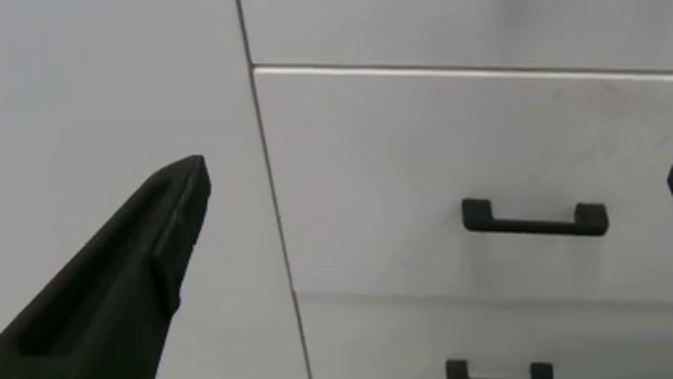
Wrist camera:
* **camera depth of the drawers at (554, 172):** 39.4 cm
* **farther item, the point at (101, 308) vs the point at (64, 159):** the point at (64, 159)
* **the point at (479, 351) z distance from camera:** 53.6 cm
